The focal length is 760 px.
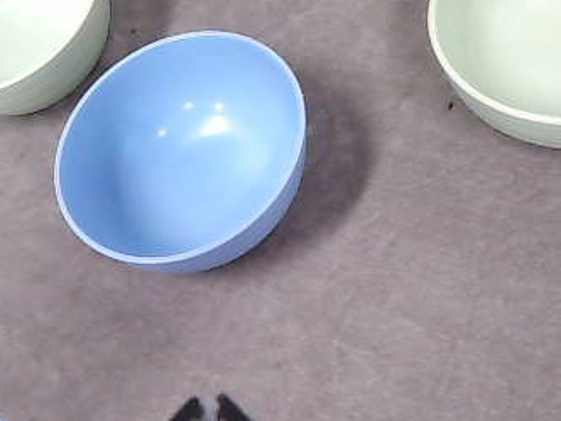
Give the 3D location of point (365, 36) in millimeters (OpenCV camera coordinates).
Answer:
(48, -100, 457)

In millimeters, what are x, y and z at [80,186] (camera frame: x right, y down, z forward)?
(-108, -13, 406)

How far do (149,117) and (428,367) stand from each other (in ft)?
0.683

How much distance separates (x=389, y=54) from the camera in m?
0.446

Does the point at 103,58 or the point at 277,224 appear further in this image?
the point at 103,58

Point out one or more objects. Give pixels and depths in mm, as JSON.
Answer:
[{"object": "blue ribbed bowl", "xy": [183, 146], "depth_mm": 442}, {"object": "pale green bowl", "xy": [12, 17], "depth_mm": 523}]

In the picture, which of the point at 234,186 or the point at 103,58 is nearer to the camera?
the point at 234,186

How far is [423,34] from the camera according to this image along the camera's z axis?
0.446 m

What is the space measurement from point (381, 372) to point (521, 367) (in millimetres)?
61

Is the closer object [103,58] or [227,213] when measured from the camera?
[227,213]

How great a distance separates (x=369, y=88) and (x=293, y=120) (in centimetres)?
7.1

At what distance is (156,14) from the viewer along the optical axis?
51.1 centimetres

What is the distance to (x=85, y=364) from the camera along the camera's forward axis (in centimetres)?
40.0

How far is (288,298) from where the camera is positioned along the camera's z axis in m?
0.389

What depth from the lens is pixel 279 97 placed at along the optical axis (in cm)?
40.0

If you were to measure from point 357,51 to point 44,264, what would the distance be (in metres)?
0.220

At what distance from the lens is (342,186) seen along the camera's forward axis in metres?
0.414

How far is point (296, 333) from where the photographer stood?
378 mm
